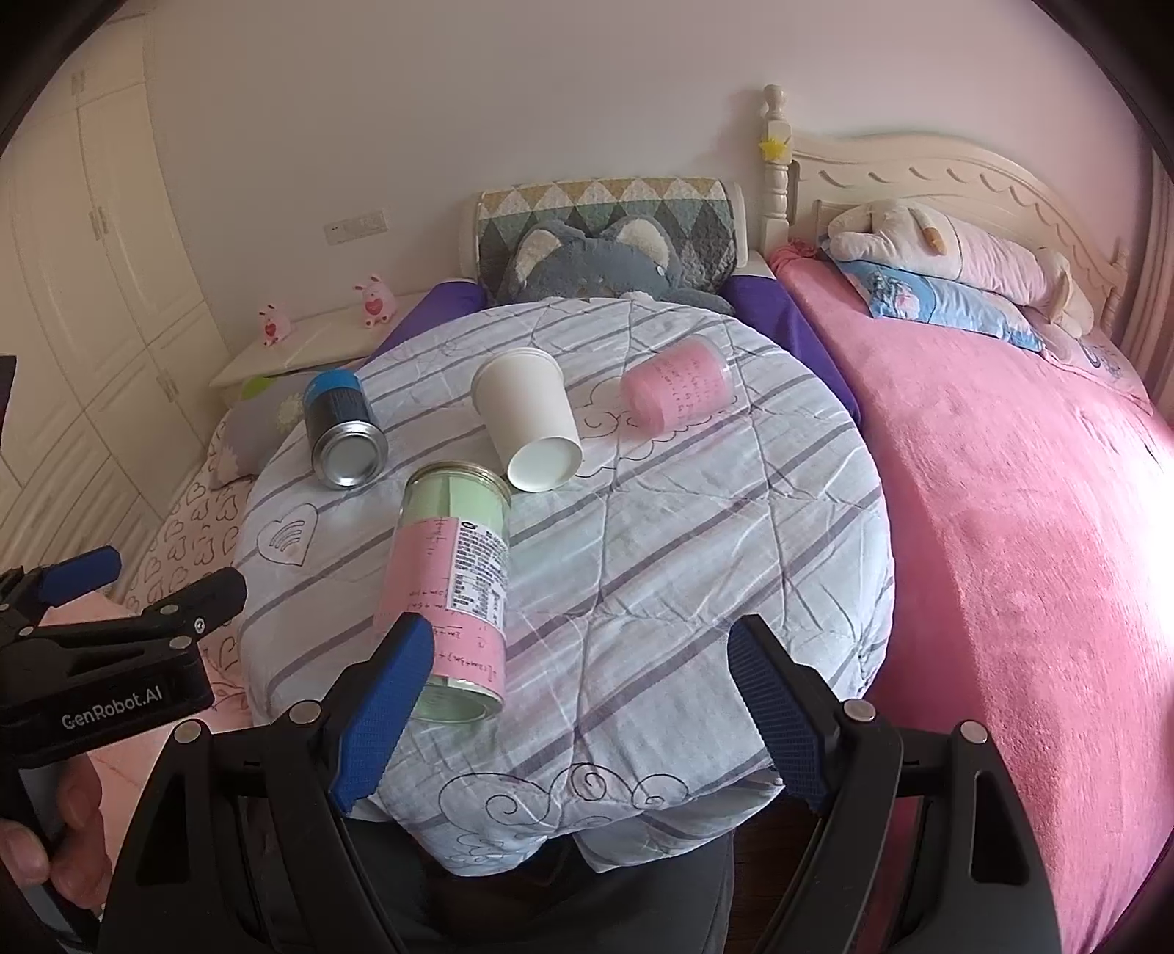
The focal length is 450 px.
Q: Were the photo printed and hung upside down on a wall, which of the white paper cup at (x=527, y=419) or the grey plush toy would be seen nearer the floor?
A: the grey plush toy
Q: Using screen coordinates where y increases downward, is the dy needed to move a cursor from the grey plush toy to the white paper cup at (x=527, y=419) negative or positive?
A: positive
